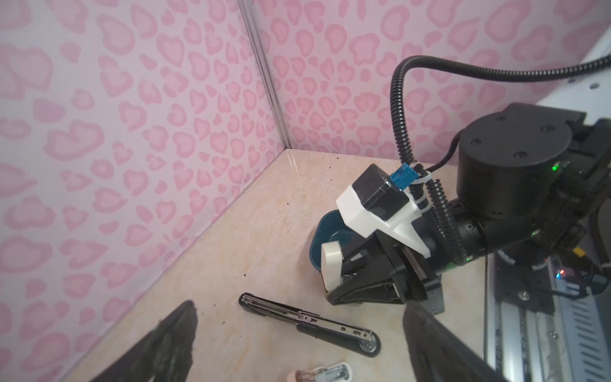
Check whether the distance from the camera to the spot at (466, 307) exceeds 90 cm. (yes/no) no
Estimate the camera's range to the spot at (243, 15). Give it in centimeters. about 72.9 cm
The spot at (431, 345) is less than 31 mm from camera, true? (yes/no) no
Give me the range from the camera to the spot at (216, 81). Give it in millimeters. about 696 mm
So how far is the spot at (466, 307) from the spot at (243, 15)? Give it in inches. about 37.7 in
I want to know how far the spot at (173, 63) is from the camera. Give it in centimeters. about 59.0 cm
